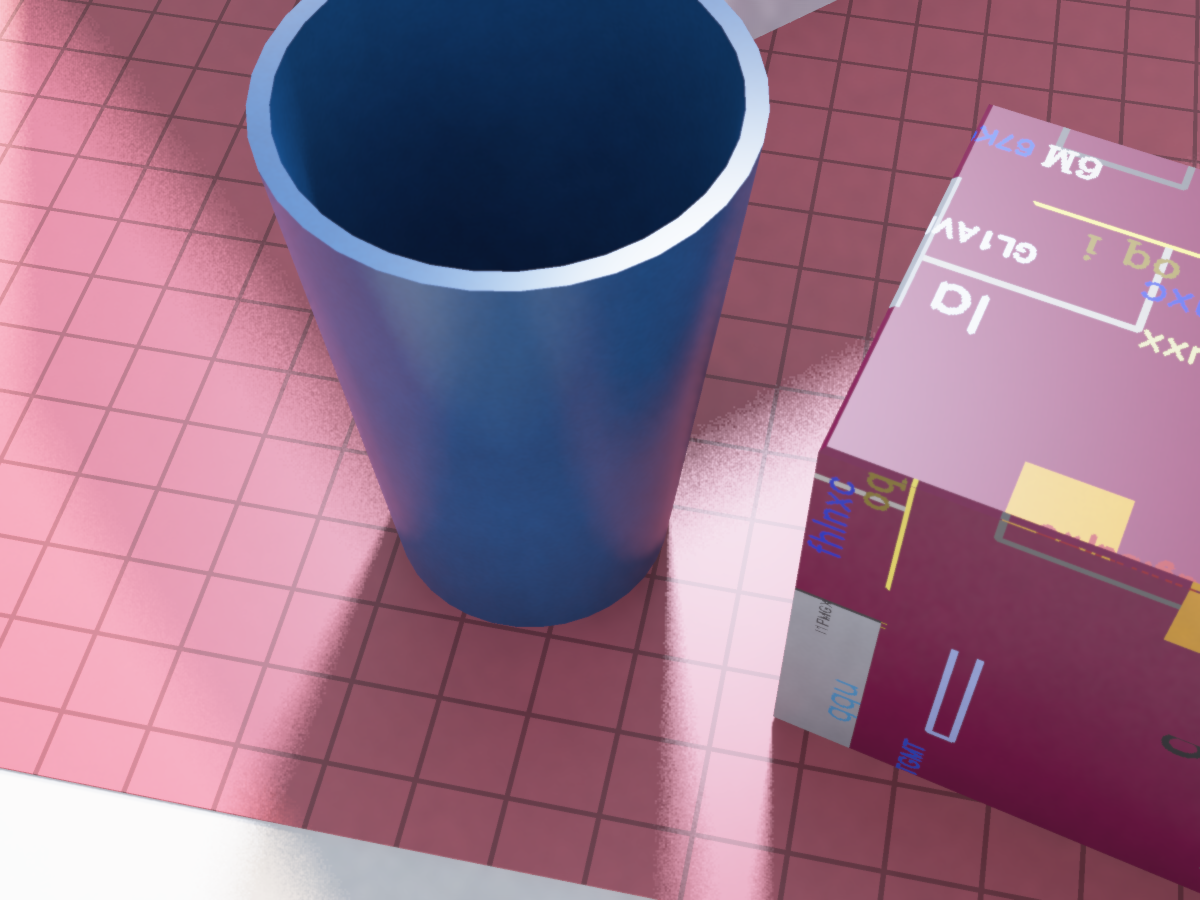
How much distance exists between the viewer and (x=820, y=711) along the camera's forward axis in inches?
10.82

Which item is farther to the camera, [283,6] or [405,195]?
[283,6]

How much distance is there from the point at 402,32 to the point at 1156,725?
0.467 ft

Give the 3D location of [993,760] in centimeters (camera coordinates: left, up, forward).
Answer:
(-5.9, -4.7, 26.3)

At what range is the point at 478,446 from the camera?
24.1cm

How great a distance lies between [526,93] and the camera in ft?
0.869

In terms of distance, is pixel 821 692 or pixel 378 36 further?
pixel 821 692

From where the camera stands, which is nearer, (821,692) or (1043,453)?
(1043,453)

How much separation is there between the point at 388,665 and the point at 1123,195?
0.449 ft

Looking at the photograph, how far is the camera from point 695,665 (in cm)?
28.9

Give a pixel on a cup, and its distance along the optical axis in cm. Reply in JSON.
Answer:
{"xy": [516, 172], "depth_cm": 27.6}

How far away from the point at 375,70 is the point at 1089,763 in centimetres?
14.3

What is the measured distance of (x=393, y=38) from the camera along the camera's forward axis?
0.822ft

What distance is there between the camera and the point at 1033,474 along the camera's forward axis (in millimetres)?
220

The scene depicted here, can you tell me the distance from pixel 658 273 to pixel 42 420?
0.496 ft

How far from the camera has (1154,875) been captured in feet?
0.880

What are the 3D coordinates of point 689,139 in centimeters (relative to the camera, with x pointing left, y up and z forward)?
(-1.3, 4.5, 25.3)

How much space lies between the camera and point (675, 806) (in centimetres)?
27.5
